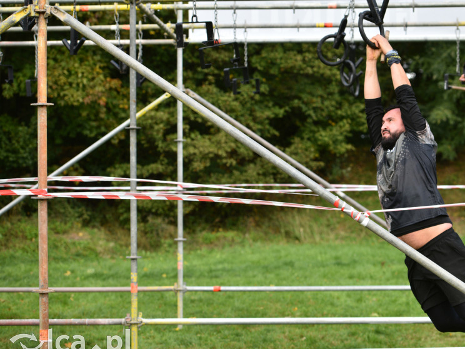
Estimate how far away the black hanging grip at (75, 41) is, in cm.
842.2
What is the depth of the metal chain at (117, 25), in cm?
964.1
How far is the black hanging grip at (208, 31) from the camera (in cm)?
844.5
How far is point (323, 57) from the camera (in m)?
6.945
